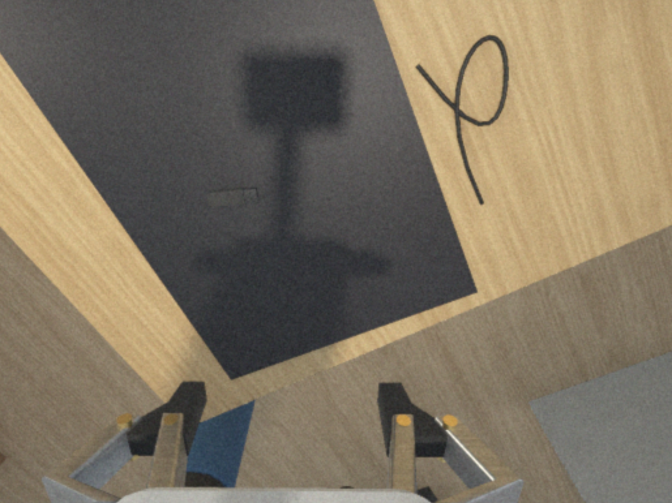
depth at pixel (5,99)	33.7 cm.
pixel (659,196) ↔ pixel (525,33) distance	19.4 cm.
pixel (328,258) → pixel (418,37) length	20.5 cm.
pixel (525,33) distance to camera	32.2 cm.
